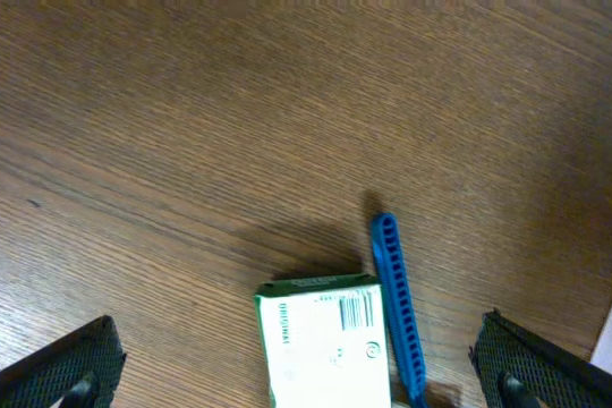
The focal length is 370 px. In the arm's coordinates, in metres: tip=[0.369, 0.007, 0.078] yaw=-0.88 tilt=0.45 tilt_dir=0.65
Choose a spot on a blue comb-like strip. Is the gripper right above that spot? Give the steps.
Blue comb-like strip: at (384, 227)
Going straight down, the gripper lands at: (295, 279)
Offset right in the image ≈ 0.041 m
Offset up in the image ≈ 0.023 m
Image right, in the arm's axes = (cos(yaw), sin(yaw)) = (cos(-0.88), sin(-0.88)) = (0.637, -0.771)
Image up, in the arm's axes = (-sin(yaw), cos(yaw)) = (0.771, 0.637)
Move = offset right × image right + offset up × image up = 0.041 × (0.637, -0.771) + 0.023 × (0.771, 0.637) = (0.044, -0.017) m
Target = tip + move = (0.369, 0.007) + (0.044, -0.017) = (0.413, -0.010) m
Distance to move = √(0.044² + (-0.017)²) = 0.047 m
Lined up (within 0.02 m)? 0.047 ≥ 0.02, so no
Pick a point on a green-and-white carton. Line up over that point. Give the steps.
Green-and-white carton: at (319, 312)
Going straight down, the gripper lands at: (295, 279)
Offset right in the image ≈ 0.010 m
Offset up in the image ≈ -0.012 m
Image right, in the arm's axes = (cos(yaw), sin(yaw)) = (cos(-0.88), sin(-0.88)) = (0.637, -0.771)
Image up, in the arm's axes = (-sin(yaw), cos(yaw)) = (0.771, 0.637)
Move = offset right × image right + offset up × image up = 0.010 × (0.637, -0.771) + (-0.012) × (0.771, 0.637) = (-0.003, -0.015) m
Target = tip + move = (0.369, 0.007) + (-0.003, -0.015) = (0.366, -0.008) m
Distance to move = √((-0.003)² + (-0.015)²) = 0.015 m
Already lined up (within 0.02 m)? 0.015 < 0.02, so yes
